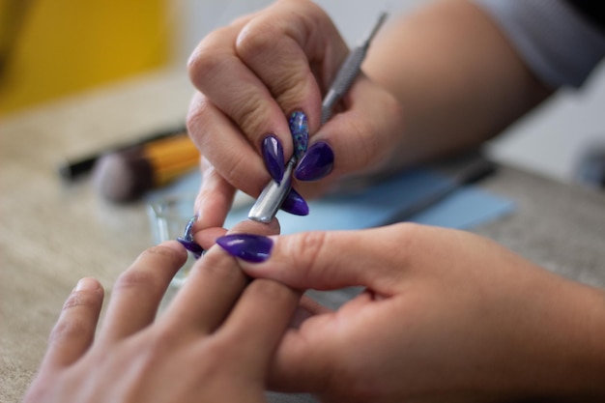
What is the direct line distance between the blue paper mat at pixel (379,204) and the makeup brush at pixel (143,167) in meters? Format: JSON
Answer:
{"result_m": 0.125}
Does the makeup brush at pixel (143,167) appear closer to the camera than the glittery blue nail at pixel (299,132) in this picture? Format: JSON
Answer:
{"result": false}
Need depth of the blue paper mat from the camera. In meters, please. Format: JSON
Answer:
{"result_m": 0.513}
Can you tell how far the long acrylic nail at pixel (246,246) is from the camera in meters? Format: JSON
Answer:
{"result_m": 0.355}
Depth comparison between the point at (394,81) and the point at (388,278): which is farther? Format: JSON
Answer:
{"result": "point at (394,81)"}
